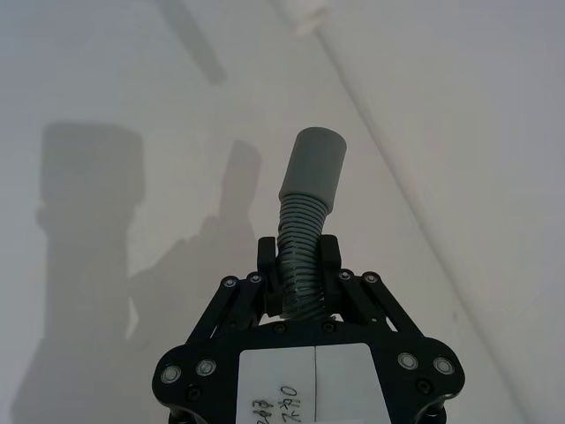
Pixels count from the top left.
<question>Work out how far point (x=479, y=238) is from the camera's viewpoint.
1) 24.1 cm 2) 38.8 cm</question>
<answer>2) 38.8 cm</answer>
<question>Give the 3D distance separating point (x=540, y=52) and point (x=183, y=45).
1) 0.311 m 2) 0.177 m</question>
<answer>1) 0.311 m</answer>
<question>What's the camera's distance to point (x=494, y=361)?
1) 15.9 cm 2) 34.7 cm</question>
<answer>2) 34.7 cm</answer>
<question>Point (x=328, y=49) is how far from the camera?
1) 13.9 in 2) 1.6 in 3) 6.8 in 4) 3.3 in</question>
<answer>1) 13.9 in</answer>
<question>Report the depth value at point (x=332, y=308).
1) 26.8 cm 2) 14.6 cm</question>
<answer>2) 14.6 cm</answer>
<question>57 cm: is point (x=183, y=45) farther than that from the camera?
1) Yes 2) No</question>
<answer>2) No</answer>
